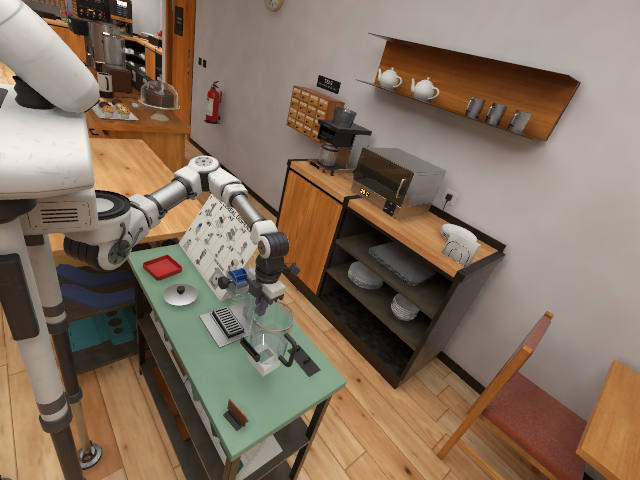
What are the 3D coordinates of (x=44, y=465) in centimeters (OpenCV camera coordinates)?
(-110.5, 90.4, 131.2)

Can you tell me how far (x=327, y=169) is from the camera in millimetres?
2323

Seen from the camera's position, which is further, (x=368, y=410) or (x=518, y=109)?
(x=368, y=410)

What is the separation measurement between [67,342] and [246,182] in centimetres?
311.6

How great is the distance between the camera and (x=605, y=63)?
1.460m

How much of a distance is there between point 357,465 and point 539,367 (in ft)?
3.835

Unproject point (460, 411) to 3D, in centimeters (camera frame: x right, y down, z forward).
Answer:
(86.4, 105.5, 201.2)

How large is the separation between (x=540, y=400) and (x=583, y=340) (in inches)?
15.52

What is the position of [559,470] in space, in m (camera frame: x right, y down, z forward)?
(0.972, 0.935, 1.327)

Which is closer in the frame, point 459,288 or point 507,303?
point 459,288

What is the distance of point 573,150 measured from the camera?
1.595 m

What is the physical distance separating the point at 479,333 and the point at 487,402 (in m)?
0.699

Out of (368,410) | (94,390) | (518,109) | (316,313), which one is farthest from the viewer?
(316,313)

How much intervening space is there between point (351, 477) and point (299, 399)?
874mm

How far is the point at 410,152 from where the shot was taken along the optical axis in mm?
2252

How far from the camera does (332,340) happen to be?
2.254 meters

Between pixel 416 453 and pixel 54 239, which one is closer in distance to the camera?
pixel 54 239

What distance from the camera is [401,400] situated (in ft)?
6.486

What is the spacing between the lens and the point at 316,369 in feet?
3.586

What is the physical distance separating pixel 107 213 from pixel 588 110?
6.485 ft

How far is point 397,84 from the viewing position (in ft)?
7.243

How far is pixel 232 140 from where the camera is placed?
403.6 centimetres

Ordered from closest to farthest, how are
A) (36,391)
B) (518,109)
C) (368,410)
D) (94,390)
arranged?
(36,391), (94,390), (518,109), (368,410)
